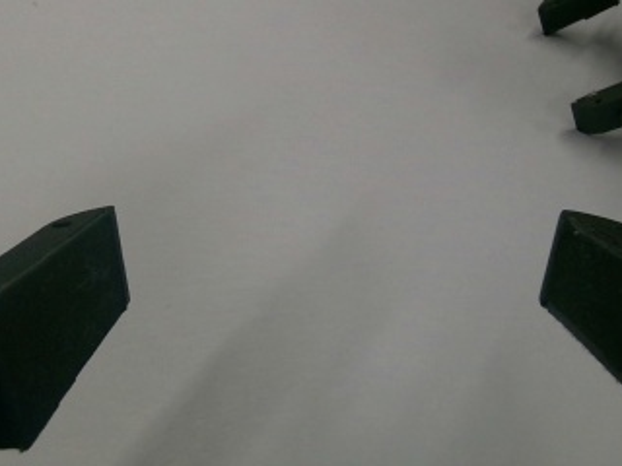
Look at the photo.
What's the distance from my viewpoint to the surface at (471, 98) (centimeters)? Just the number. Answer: 23.8
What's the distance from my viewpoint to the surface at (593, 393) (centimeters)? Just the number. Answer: 16.1
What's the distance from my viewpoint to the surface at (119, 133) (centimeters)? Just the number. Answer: 19.5
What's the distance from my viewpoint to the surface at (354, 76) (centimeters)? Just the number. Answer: 23.3
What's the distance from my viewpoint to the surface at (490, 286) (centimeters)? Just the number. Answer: 17.9
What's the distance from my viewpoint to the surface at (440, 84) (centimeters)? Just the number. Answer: 23.9
